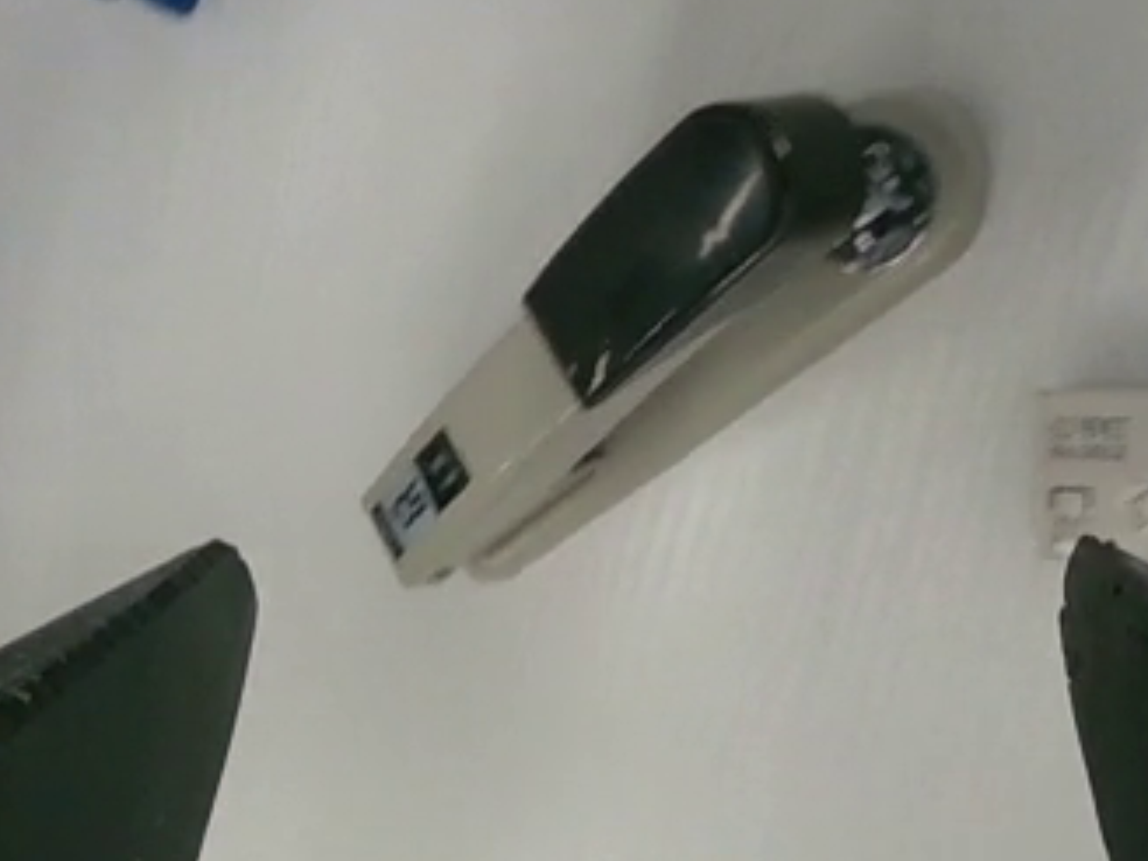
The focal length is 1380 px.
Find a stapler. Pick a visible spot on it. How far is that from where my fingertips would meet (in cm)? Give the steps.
Where the fingertips would meet: pixel (654, 576), depth ≈ 14.9 cm
Stapler: pixel (778, 222), depth ≈ 21.5 cm
Ahead = object depth - fingertip depth = 21.5 - 14.9 = 6.6 cm
Right of the fingertips ≈ 1.8 cm
Down from the fingertips ≈ -4.6 cm
Distance = √(ahead² + right² + down²) = √(6.6² + 1.8² + (-4.6)²) = 8.2 cm
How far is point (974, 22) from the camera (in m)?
0.260
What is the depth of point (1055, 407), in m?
0.243
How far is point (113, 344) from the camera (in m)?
0.396
